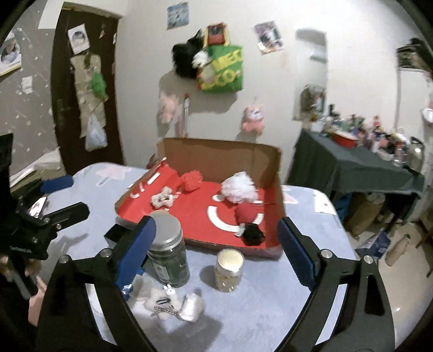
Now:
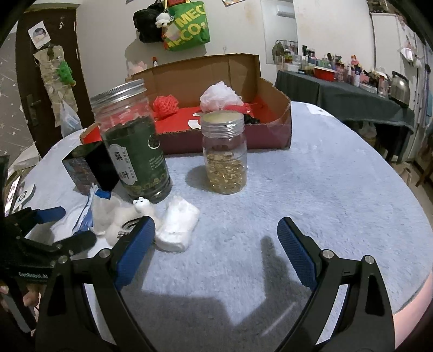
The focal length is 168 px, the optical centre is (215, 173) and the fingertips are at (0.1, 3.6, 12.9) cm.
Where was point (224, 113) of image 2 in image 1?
[233, 255]
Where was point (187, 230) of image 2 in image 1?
[197, 314]
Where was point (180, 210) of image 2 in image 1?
[194, 303]
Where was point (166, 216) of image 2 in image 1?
[186, 305]
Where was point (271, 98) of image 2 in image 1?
[278, 205]
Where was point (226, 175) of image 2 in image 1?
[226, 284]
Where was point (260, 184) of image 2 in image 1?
[247, 290]
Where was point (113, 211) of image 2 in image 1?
[149, 290]
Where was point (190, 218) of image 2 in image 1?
[199, 308]
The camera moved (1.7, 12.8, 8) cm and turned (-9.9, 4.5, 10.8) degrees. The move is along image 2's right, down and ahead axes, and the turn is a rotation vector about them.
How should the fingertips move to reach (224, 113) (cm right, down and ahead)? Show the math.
Same point in image 1: (233, 255)
Lens distortion: too large to triangulate
Depth by eye ≈ 15.1 cm
Right of the camera ≈ 0.9 cm
Down from the camera ≈ -5.6 cm
From the fingertips = (right, down, depth) − fingertips = (0.9, -5.6, 15.1) − (0.1, 3.6, 12.9) = (0.8, -9.2, 2.2) cm
Between the fingers? no
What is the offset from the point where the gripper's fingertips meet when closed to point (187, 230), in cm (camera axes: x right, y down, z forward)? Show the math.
Same point in image 1: (197, 314)
Lens distortion: too large to triangulate
Depth by eye ≈ 12.9 cm
Right of the camera ≈ -2.2 cm
Down from the camera ≈ 4.6 cm
From the fingertips = (right, down, depth) − fingertips = (-2.2, 4.6, 12.9) − (0.1, 3.6, 12.9) = (-2.3, 1.0, 0.0) cm
Between the fingers? maybe
